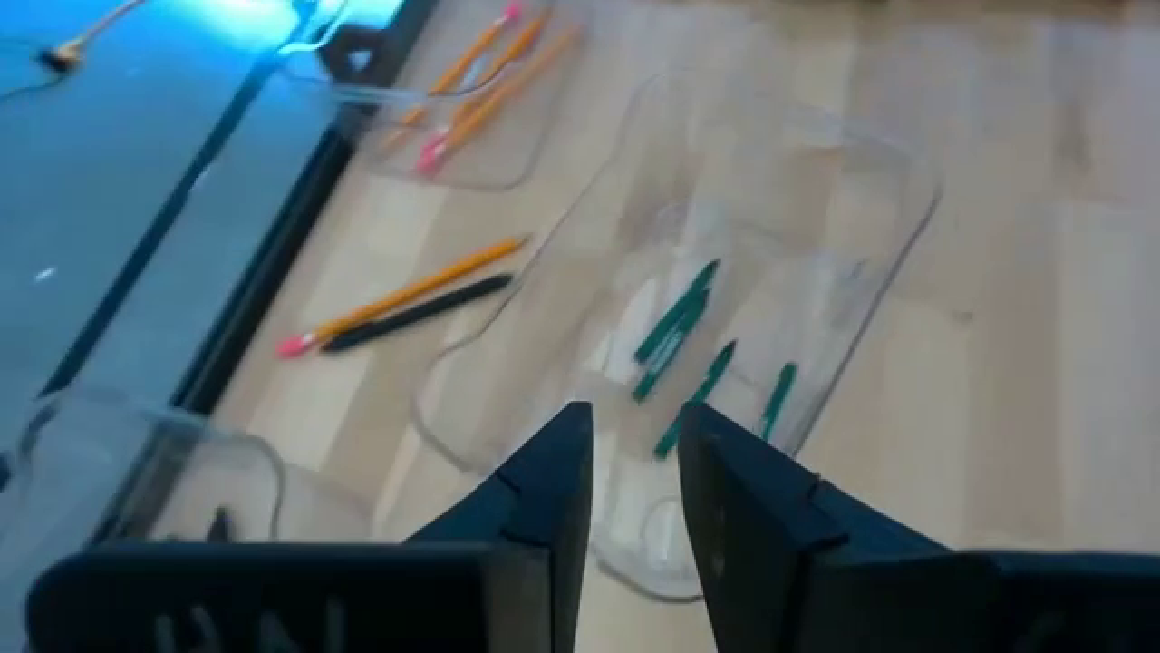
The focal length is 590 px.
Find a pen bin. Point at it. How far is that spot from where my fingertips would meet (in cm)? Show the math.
Where the fingertips would meet: at (639, 436), depth ≈ 11.0 cm
Pen bin: at (372, 71), depth ≈ 51.3 cm
Forward = object depth - fingertip depth = 51.3 - 11.0 = 40.3 cm
Right of the fingertips ≈ -19.7 cm
Down from the fingertips ≈ -25.0 cm
Distance = √(forward² + right² + down²) = √(40.3² + (-19.7)² + (-25.0)²) = 51.4 cm
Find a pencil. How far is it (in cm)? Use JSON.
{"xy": [490, 254], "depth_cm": 43.2}
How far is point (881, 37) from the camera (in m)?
0.47
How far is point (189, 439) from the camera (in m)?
0.41
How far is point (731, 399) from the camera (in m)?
0.36
